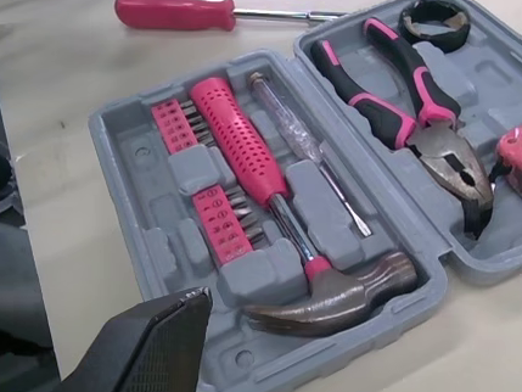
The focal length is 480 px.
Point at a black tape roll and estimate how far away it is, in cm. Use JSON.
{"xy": [428, 20], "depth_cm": 32.2}
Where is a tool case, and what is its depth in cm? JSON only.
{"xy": [508, 78], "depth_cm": 28.0}
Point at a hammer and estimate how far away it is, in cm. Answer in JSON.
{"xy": [344, 300], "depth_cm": 20.3}
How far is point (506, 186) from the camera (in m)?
0.24
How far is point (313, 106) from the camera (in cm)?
27.0
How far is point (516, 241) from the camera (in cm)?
22.4
